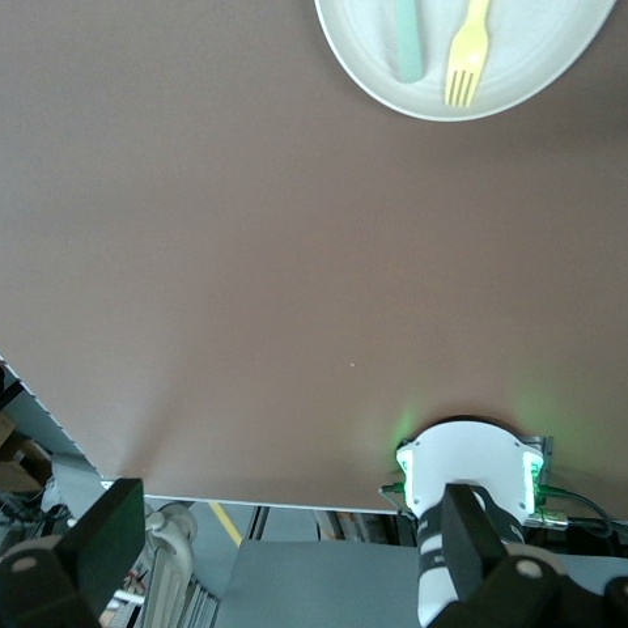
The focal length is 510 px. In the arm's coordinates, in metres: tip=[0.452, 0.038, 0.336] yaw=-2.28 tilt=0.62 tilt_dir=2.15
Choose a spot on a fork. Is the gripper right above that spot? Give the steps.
Fork: at (470, 45)
Where the gripper would land: (389, 139)
Gap right in the picture ≈ 0.056 m
Gap up in the picture ≈ 0.074 m
Picture right, in the arm's axes = (cos(yaw), sin(yaw)) = (cos(-2.28), sin(-2.28)) = (-0.651, -0.759)
Picture up, in the arm's axes = (-sin(yaw), cos(yaw)) = (0.759, -0.651)
Move = gap right * picture right + gap up * picture up = 0.056 * (-0.651, -0.759) + 0.074 * (0.759, -0.651) = (0.020, -0.091) m
Target = tip + move = (0.452, 0.038) + (0.020, -0.091) = (0.472, -0.053) m
Length of the move = sqrt(0.020^2 + (-0.091)^2) = 0.093 m
Lined up (within 0.02 m)? 0.093 >= 0.02, so no
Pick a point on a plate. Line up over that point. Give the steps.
Plate: at (537, 38)
Where the gripper would land: (389, 139)
Gap right in the picture ≈ 0.101 m
Gap up in the picture ≈ 0.079 m
Picture right, in the arm's axes = (cos(yaw), sin(yaw)) = (cos(-2.28), sin(-2.28)) = (-0.651, -0.759)
Picture up, in the arm's axes = (-sin(yaw), cos(yaw)) = (0.759, -0.651)
Move = gap right * picture right + gap up * picture up = 0.101 * (-0.651, -0.759) + 0.079 * (0.759, -0.651) = (-0.006, -0.128) m
Target = tip + move = (0.452, 0.038) + (-0.006, -0.128) = (0.446, -0.090) m
Length of the move = sqrt((-0.006)^2 + (-0.128)^2) = 0.128 m
Lined up already (within 0.02 m)? 0.128 >= 0.02, so no
